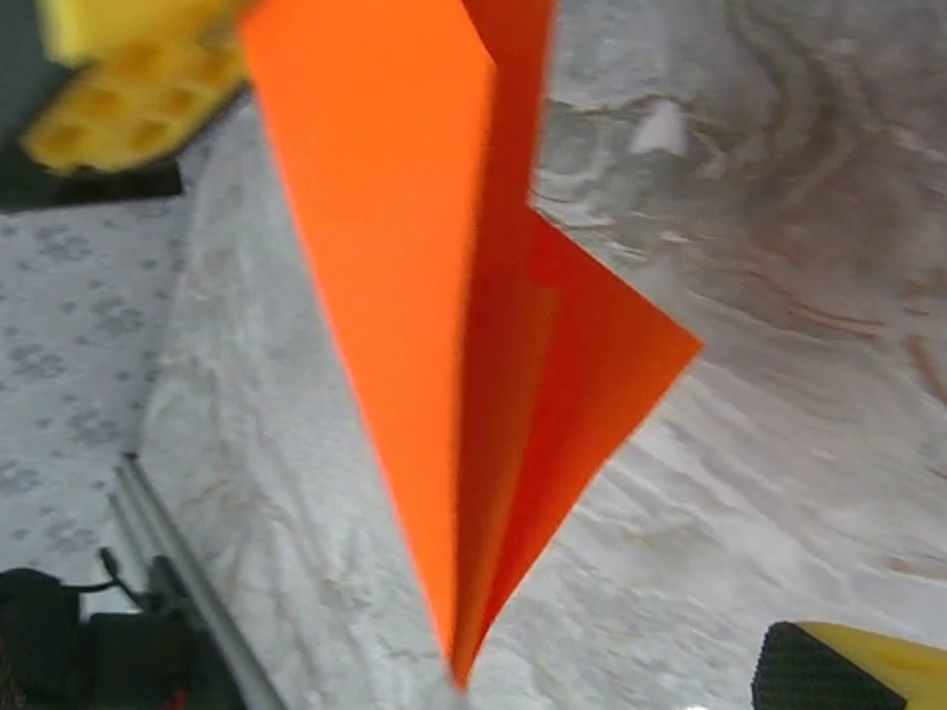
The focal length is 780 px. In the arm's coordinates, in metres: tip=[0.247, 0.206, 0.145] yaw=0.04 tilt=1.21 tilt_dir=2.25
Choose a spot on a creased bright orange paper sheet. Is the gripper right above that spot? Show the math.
Creased bright orange paper sheet: at (504, 360)
Going straight down, the gripper lands at: (933, 669)
Error right in the image ≈ -0.010 m
Error up in the image ≈ 0.051 m
Image right, in the arm's axes = (cos(yaw), sin(yaw)) = (cos(0.04), sin(0.04)) = (0.999, 0.040)
Image up, in the arm's axes = (-sin(yaw), cos(yaw)) = (-0.040, 0.999)
Move = error right · image right + error up · image up = -0.010 · (0.999, 0.040) + 0.051 · (-0.040, 0.999) = (-0.012, 0.051) m
New position = tip + move = (0.247, 0.206) + (-0.012, 0.051) = (0.235, 0.257) m
Length of the move = √((-0.012)² + 0.051²) = 0.052 m
Lined up (within 0.02 m)? 0.052 ≥ 0.02, so no
